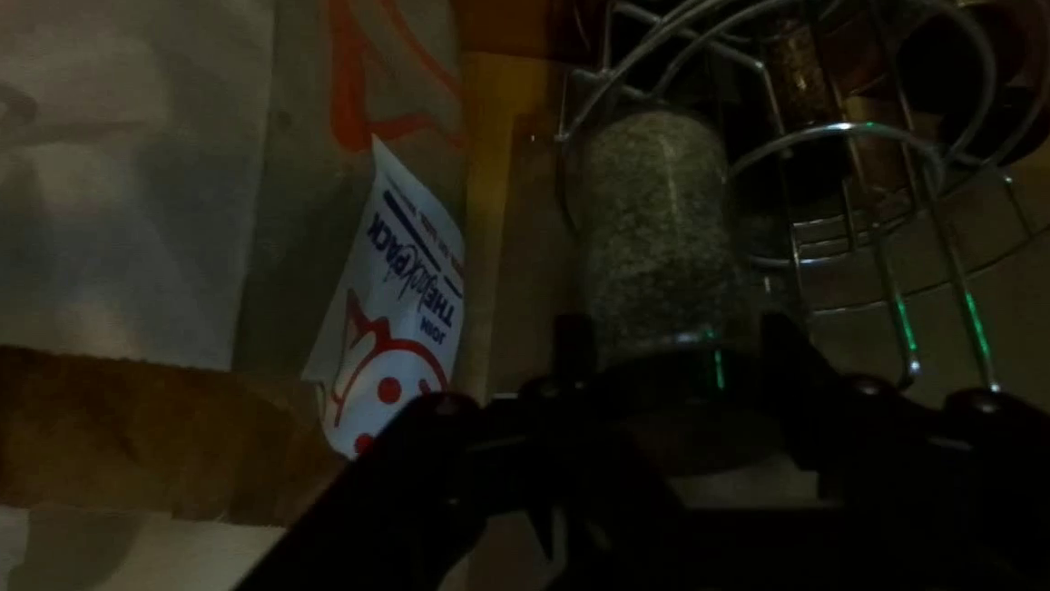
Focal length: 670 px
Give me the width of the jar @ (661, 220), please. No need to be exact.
It's about 4 centimeters across.
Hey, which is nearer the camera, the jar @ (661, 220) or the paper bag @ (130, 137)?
The paper bag is the nearer one.
